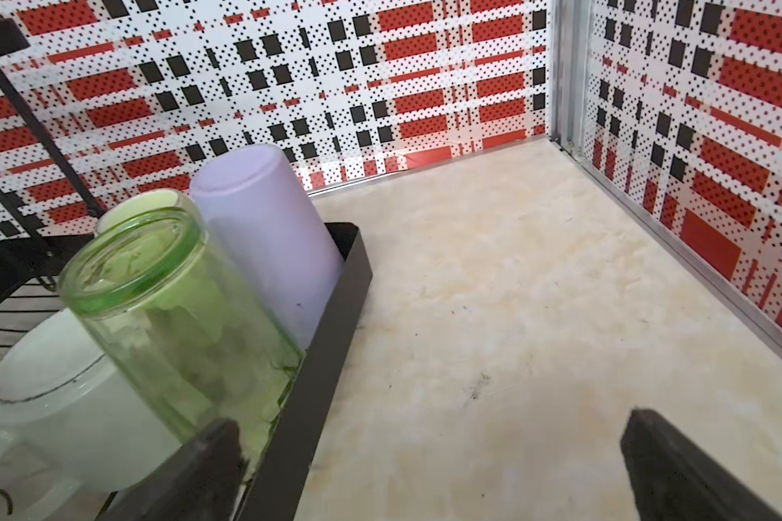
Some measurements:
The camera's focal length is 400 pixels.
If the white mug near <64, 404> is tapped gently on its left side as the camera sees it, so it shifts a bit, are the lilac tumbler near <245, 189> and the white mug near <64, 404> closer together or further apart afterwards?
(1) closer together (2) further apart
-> (1)
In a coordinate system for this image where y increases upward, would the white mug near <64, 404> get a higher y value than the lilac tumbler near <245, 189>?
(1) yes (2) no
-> (2)
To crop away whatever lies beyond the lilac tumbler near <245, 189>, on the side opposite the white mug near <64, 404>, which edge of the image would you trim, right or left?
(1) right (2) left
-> (1)
